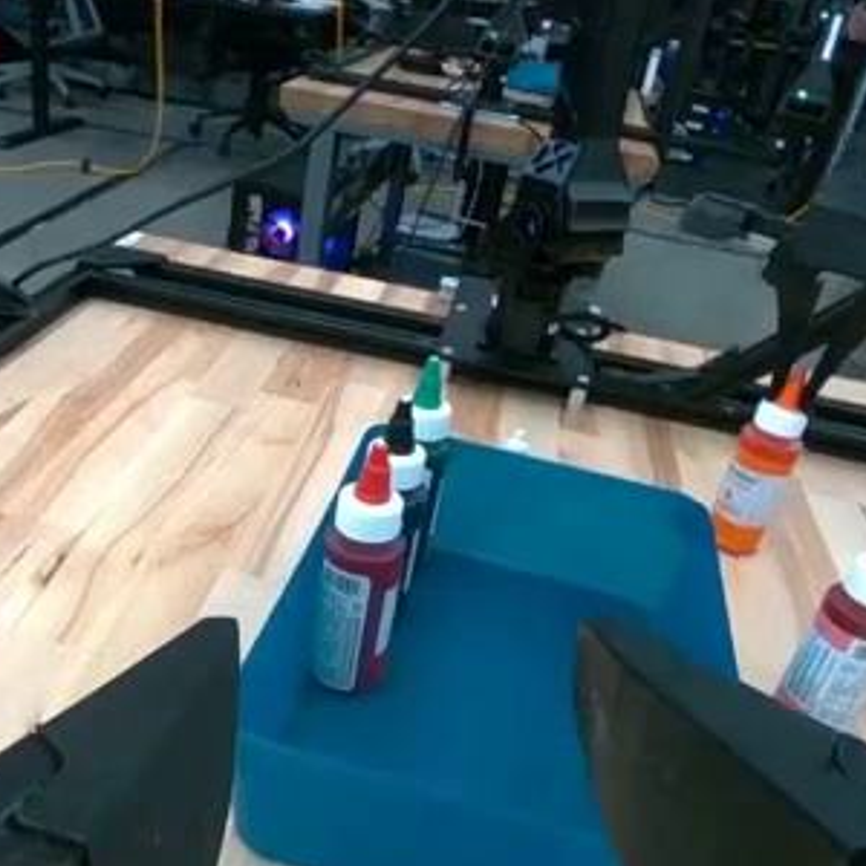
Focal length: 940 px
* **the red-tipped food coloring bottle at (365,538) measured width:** 34 mm
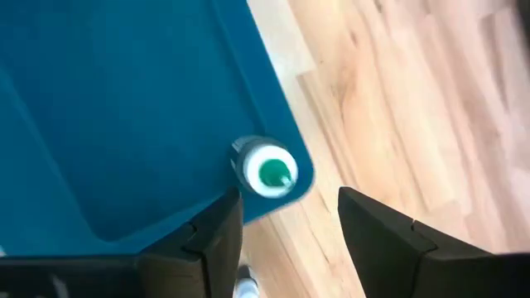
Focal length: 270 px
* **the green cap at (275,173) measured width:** 16 mm
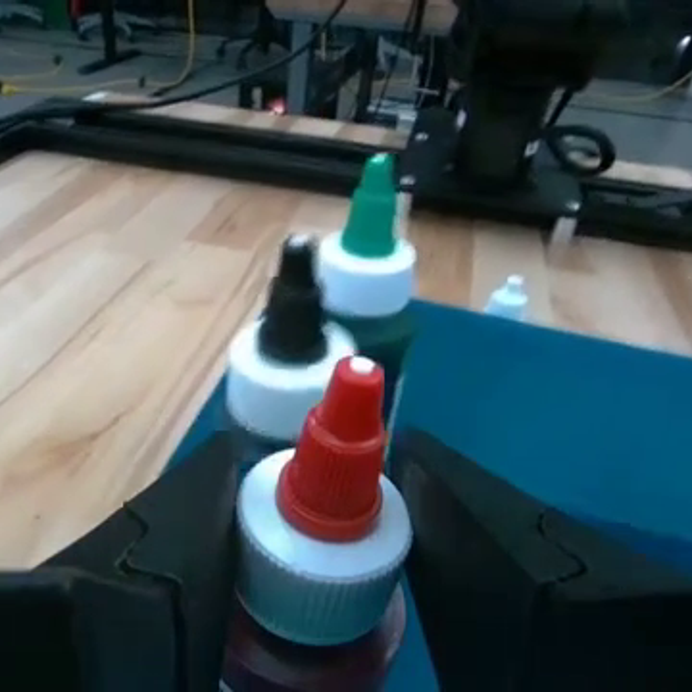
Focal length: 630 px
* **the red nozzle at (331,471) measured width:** 12 mm
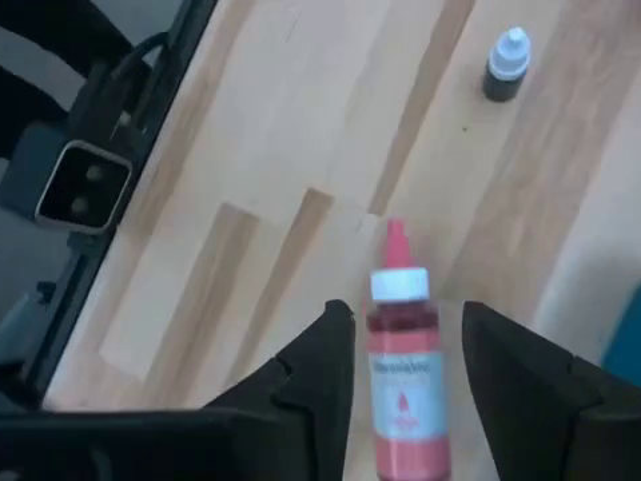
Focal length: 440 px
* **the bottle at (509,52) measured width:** 17 mm
